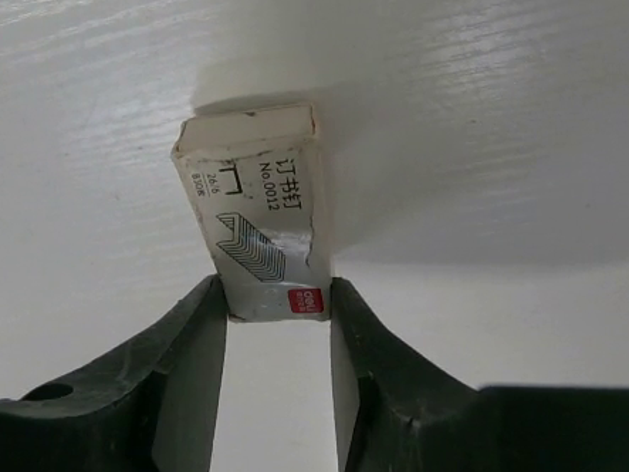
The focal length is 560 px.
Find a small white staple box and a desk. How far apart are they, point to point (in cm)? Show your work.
Small white staple box: pixel (259, 215), depth: about 12.1 cm
Desk: pixel (46, 94), depth: about 12.9 cm
Gap in the image plane: about 5.8 cm
Depth gap = 12.9 - 12.1 = 0.8 cm
Distance = sqrt(gap in the image plane^2 + depth gap^2) = sqrt(5.8^2 + 0.8^2) = 5.9 cm
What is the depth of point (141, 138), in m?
0.136
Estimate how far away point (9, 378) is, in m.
0.216
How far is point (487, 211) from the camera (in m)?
0.147
